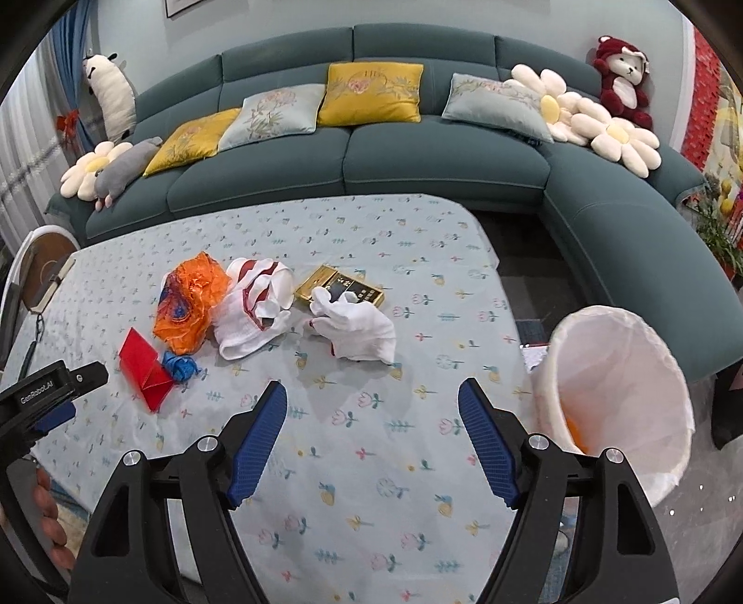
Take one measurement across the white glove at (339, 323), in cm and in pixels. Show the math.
Actual size ~ 7.9 cm
Edge pixels: (309, 319), (395, 333)
Apparent size = sqrt((395 - 309)**2 + (333 - 319)**2) = 87 px
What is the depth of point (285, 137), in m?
0.87
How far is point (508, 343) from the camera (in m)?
0.28
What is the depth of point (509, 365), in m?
0.26
